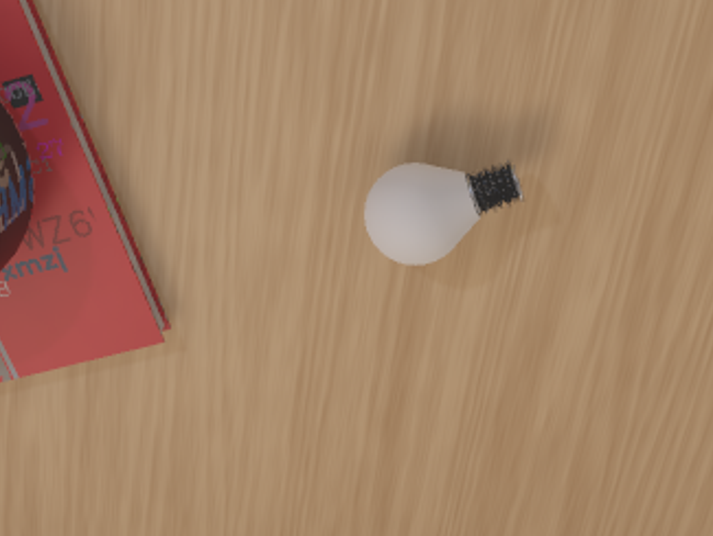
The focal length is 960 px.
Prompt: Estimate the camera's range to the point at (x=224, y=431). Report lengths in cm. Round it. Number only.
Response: 34

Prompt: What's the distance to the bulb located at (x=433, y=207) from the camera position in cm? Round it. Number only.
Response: 27

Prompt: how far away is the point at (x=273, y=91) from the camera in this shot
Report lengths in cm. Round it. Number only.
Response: 28

